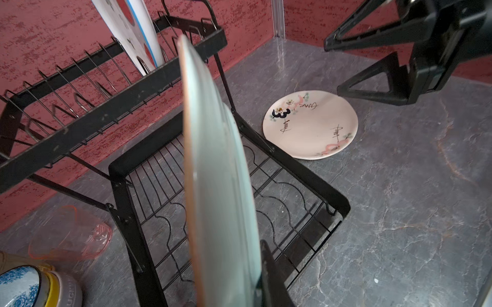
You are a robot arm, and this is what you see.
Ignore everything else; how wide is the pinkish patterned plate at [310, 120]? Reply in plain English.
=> The breadth of the pinkish patterned plate at [310, 120] is about 19.8cm.
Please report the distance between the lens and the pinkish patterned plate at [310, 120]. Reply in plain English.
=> The pinkish patterned plate at [310, 120] sits 40.8cm from the camera.
